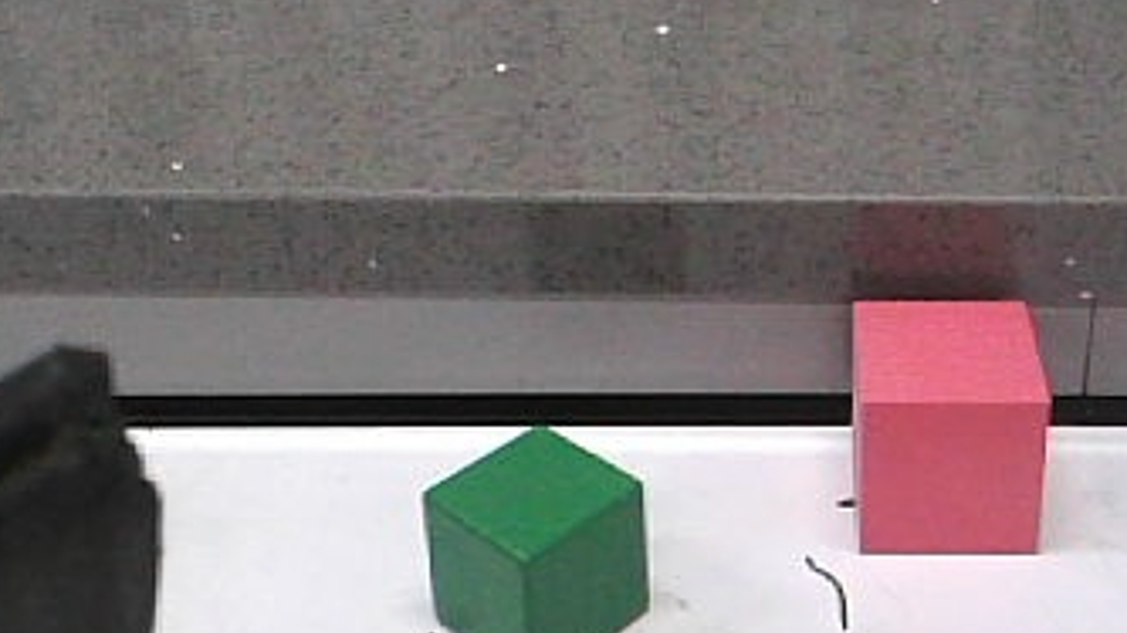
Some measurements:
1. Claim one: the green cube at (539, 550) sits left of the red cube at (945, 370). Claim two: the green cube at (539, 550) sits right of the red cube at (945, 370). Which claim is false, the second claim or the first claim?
the second claim
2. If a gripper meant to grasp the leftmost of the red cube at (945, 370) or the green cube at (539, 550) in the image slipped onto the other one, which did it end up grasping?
the red cube
